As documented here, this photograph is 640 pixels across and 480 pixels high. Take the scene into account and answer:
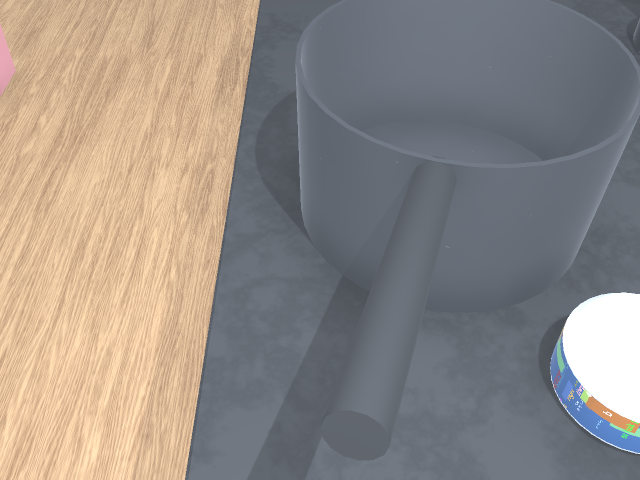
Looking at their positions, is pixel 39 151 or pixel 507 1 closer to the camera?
pixel 507 1

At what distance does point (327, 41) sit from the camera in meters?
0.458

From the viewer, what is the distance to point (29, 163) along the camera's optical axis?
159.3 centimetres

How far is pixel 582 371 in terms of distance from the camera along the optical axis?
35.3cm

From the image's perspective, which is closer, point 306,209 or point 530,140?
point 306,209

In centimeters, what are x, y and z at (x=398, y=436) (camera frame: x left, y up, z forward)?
(-4.1, -10.2, 36.3)

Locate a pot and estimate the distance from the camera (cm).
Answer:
(455,110), 54.3 cm

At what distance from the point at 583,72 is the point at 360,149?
0.630 feet

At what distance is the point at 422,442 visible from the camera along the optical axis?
0.361 meters

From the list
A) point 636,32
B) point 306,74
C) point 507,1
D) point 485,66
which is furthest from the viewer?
point 636,32

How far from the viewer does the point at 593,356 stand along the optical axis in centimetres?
35.8

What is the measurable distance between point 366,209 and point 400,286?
131mm

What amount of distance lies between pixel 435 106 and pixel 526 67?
0.077m

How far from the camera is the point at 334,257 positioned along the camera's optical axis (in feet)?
1.437

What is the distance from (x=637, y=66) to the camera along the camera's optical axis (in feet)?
1.328

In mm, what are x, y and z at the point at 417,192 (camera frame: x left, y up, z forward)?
(-44, 22, 317)

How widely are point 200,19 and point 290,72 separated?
159.0 centimetres

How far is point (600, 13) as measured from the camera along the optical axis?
69.0 cm
